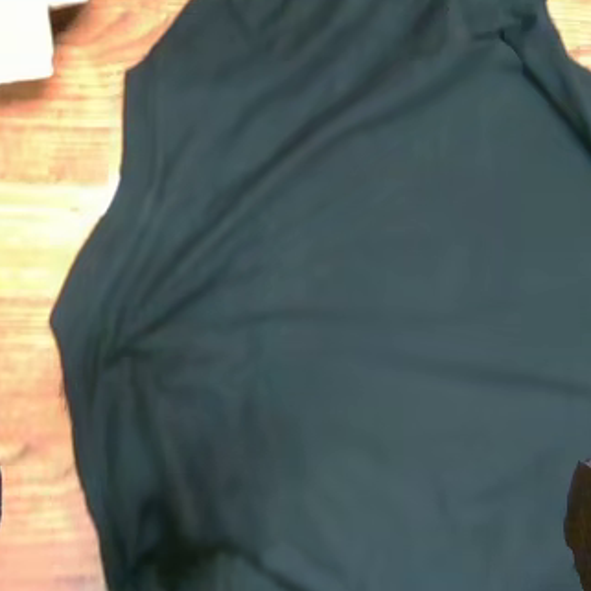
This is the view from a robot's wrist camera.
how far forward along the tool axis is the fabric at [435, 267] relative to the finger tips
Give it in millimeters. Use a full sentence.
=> Depth-wise, along the approach, the fabric at [435, 267] lies in front of the fingers by 297 millimeters.
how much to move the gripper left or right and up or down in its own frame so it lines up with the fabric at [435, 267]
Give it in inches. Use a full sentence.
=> Move the gripper 4.0 inches to the right and 4.2 inches down.
